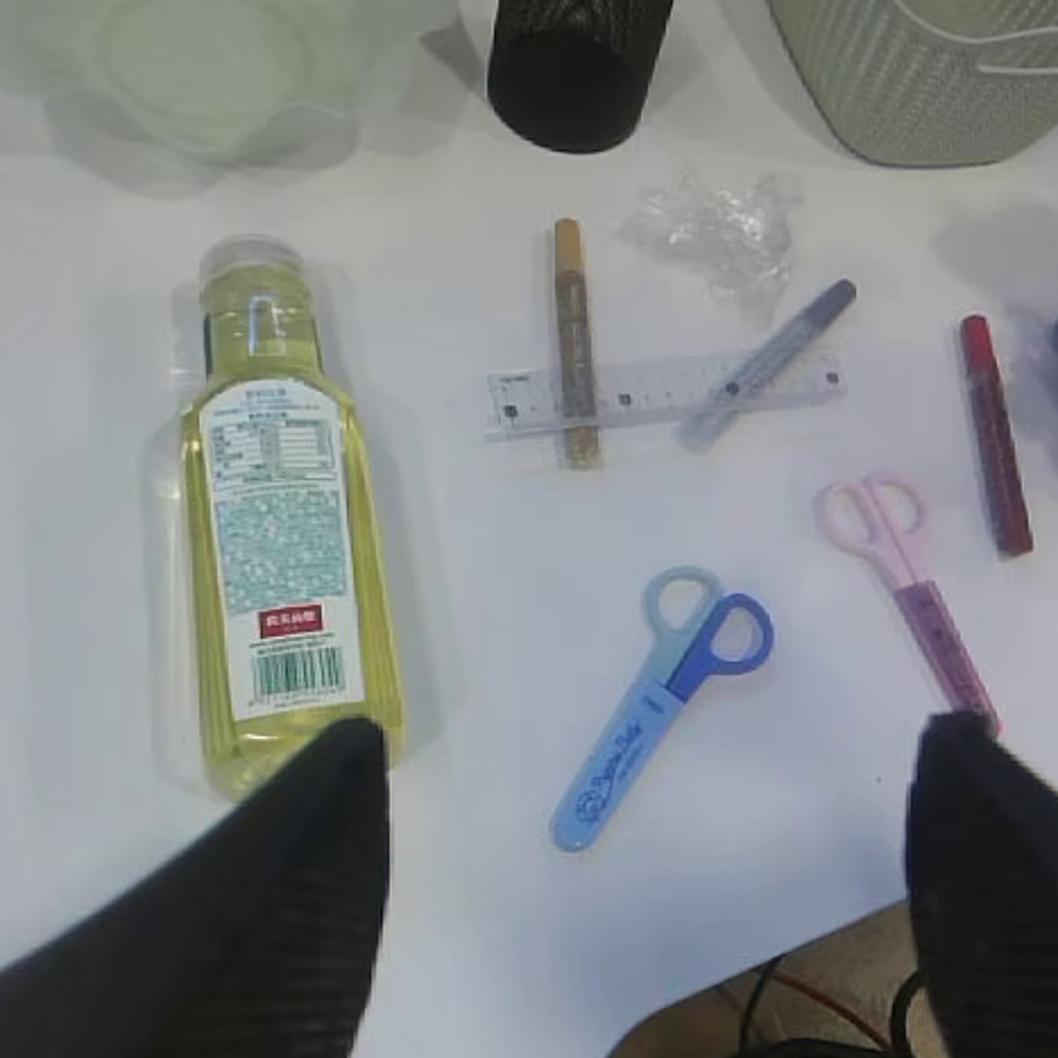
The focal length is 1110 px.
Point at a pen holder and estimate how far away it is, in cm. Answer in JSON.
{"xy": [572, 62], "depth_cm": 50.8}
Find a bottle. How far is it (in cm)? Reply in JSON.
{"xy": [291, 599], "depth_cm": 34.3}
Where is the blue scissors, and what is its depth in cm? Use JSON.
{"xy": [683, 660], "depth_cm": 42.5}
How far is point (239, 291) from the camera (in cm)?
41.3
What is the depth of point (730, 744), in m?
0.419
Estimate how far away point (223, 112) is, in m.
0.504
